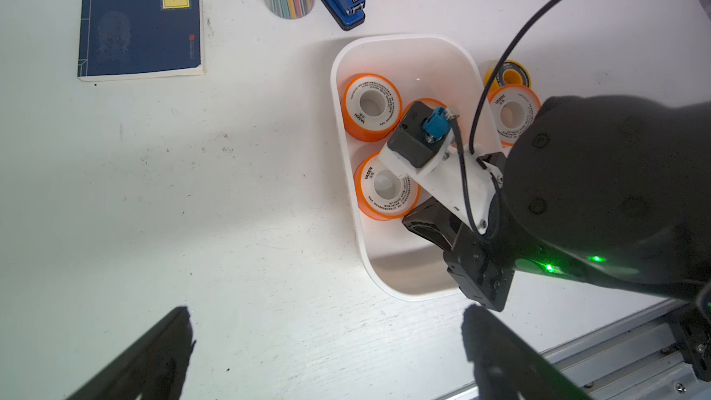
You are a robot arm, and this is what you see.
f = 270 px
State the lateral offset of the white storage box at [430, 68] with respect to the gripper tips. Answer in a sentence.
The horizontal offset in the image from the tool tip to the white storage box is 0.117 m right.
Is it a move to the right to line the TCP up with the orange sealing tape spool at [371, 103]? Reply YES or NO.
YES.
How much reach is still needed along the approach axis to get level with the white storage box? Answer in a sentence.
Ignoring sideways offset, the white storage box is ahead of the fingertips along the gripper's axis by 0.290 m.
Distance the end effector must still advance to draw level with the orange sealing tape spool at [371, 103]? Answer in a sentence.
The forward offset of the orange sealing tape spool at [371, 103] from the gripper's fingertips along the tool axis is 0.254 m.
